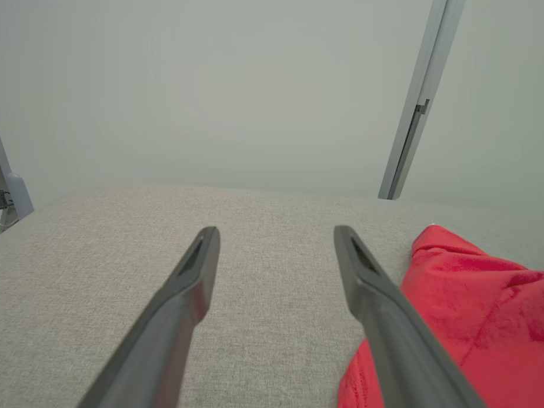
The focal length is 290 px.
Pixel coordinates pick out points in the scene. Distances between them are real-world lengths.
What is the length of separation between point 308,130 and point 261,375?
0.56 m

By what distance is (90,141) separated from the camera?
670 millimetres

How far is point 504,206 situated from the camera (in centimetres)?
78.2

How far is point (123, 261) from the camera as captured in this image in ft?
0.96

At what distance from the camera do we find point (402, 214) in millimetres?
421

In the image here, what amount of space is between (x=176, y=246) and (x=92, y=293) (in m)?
0.09

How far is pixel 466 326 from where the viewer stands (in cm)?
20.6

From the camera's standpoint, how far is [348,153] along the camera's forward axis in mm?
709

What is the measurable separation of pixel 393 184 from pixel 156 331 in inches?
31.04

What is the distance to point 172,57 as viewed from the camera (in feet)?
1.93

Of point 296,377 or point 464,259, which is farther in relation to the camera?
point 464,259

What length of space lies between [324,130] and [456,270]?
49.0cm

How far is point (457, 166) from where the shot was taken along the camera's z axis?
735mm

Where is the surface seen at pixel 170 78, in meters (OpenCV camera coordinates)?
(-0.215, -0.265, 0.610)

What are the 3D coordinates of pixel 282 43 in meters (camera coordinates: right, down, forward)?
(0.022, -0.330, 0.585)

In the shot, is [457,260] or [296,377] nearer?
[296,377]

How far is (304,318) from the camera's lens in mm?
241

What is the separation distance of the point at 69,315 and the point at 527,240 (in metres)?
0.53

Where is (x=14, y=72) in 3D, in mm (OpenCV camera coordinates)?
(-526, -269, 577)

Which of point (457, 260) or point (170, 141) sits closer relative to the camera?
point (457, 260)

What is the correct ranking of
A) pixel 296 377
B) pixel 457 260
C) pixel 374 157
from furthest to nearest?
pixel 374 157 > pixel 457 260 > pixel 296 377

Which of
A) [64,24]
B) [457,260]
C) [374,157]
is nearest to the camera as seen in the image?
[457,260]

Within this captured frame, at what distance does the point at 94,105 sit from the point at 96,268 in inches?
19.36
